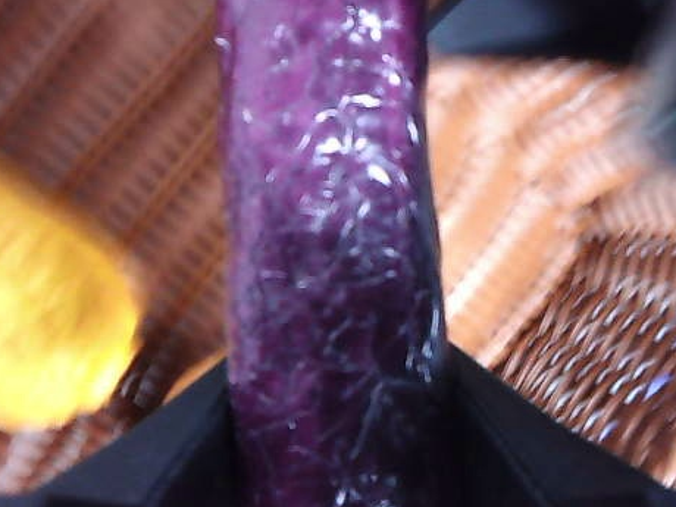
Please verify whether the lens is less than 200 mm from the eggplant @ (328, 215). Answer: Yes
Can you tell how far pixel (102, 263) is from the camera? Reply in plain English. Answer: It's 184 mm away.
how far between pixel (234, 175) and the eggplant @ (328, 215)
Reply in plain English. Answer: I get 15 mm.
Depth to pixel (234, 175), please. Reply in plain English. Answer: Close to 95 mm.
